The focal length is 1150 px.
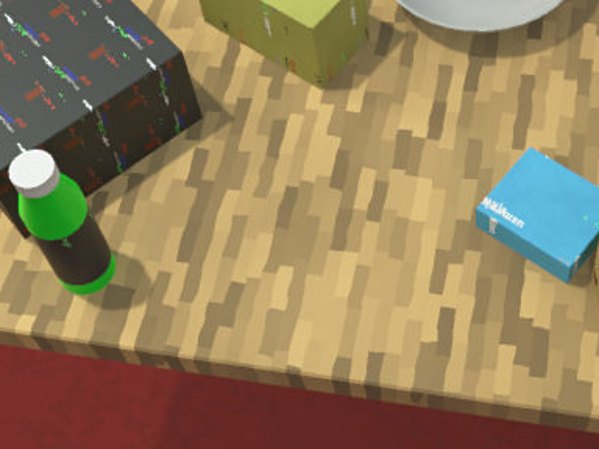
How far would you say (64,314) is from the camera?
0.87 m

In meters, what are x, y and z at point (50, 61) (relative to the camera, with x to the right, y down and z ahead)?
(-0.188, -0.124, 0.885)

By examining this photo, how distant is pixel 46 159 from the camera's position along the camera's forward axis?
77.4 centimetres

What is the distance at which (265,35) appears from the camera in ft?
3.10

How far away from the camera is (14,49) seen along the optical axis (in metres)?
0.90

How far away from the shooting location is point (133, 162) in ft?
3.06

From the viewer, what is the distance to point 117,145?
90.4 cm

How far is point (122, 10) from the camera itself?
905mm

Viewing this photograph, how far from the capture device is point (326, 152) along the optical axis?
3.024ft

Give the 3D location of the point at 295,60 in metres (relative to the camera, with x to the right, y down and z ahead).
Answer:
(-0.003, -0.135, 0.944)

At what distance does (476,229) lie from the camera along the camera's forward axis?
0.87m
